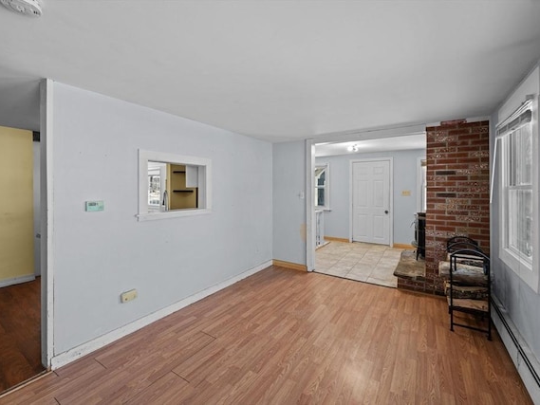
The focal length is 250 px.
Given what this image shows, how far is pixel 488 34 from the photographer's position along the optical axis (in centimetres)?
145

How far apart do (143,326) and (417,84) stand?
352 cm

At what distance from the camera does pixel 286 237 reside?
4739 mm

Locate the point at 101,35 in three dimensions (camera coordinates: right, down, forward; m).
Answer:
(-0.97, -0.96, 1.46)

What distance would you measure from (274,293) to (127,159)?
8.15 ft

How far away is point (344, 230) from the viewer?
6934 millimetres

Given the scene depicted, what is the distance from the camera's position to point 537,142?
1.70 meters

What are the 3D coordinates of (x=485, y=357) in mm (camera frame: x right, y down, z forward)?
(1844, 1323, 2174)

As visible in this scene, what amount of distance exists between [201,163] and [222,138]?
1.96ft

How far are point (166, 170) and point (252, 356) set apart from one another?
3.88 metres

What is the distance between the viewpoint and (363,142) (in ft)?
17.0

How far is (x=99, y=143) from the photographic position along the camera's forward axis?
235cm

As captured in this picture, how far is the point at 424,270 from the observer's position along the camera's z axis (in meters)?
3.75

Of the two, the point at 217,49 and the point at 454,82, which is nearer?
the point at 217,49

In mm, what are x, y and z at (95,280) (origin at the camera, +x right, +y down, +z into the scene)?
(-1603, 713, 2323)

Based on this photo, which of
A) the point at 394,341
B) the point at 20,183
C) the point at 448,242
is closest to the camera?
the point at 394,341

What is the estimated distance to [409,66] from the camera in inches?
72.0

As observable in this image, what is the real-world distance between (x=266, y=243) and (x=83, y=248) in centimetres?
298

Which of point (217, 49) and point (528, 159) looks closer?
point (217, 49)

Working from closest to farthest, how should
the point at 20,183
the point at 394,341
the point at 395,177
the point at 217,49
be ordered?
1. the point at 217,49
2. the point at 394,341
3. the point at 20,183
4. the point at 395,177

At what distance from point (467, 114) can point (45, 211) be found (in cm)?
441

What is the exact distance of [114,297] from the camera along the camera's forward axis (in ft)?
8.07
